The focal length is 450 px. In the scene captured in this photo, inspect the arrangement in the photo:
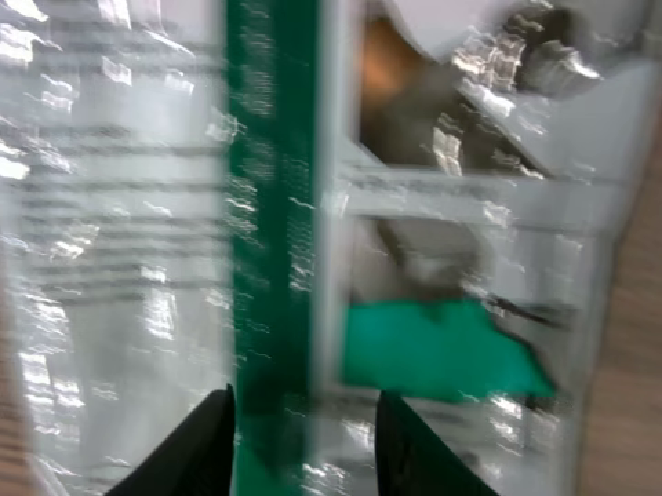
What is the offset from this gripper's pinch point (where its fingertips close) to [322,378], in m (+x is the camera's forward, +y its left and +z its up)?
(0.006, -0.004, 0.005)

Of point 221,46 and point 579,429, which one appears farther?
point 579,429

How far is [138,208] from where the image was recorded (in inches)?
3.49

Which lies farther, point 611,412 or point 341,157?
point 611,412

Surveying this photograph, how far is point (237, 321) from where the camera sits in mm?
96

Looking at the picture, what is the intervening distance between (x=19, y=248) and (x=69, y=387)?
0.034 m

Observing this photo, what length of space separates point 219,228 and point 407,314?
44 mm

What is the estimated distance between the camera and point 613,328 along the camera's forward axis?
105 millimetres

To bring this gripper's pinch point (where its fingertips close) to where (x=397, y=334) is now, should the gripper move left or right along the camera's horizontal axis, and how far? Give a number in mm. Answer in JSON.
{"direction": "right", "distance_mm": 20}

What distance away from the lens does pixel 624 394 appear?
4.32 inches

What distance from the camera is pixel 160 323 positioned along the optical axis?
96 millimetres

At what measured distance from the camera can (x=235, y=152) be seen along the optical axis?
0.086 meters

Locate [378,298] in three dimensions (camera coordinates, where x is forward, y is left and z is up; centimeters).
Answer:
(9.6, -1.0, -1.1)

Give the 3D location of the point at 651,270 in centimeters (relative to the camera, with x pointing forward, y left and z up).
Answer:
(10.1, -7.0, -0.5)

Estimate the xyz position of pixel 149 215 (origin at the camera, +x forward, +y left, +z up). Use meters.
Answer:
(0.089, 0.037, 0.007)

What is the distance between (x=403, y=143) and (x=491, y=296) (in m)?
0.038

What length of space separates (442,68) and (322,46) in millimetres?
23

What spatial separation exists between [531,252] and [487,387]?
3.3 cm

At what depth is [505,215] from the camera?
3.68 inches

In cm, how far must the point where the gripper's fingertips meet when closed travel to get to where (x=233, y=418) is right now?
1.5

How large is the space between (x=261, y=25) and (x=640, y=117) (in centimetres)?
7.6

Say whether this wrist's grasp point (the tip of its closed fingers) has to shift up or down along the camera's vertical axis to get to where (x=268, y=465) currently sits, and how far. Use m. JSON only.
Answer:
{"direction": "down", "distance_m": 0.017}

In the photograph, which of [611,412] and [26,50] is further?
[611,412]

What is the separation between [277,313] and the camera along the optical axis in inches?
3.79

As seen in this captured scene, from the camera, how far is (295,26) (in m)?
0.081
